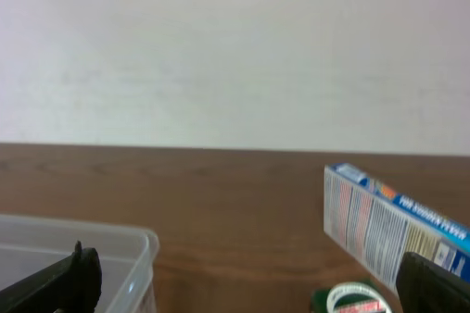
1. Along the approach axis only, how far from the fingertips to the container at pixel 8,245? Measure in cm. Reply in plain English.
The approach depth from the fingertips to the container at pixel 8,245 is about 14.4 centimetres.
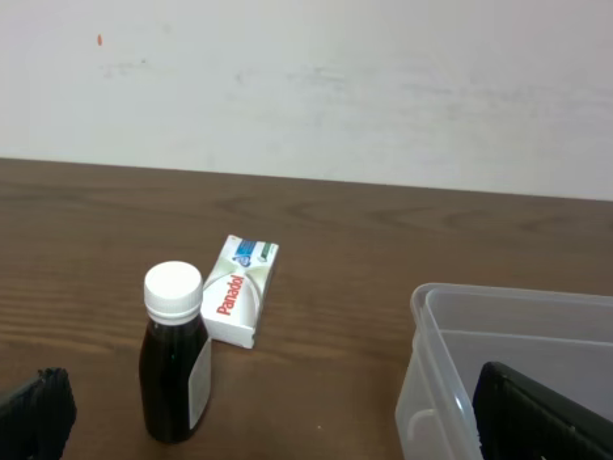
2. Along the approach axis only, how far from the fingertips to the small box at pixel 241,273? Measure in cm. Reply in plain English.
The approach depth from the fingertips to the small box at pixel 241,273 is about 24.5 centimetres.
